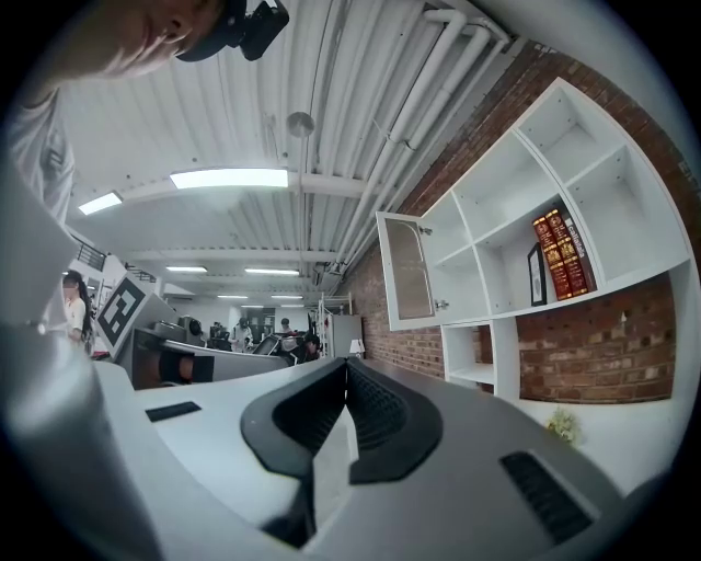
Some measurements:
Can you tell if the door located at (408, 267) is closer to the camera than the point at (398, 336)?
Yes.
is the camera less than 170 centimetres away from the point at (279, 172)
Yes.
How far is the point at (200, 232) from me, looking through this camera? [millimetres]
2379
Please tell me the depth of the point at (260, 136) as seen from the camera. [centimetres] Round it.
114
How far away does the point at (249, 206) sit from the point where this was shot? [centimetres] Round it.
203
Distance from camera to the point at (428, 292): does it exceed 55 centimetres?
Yes.
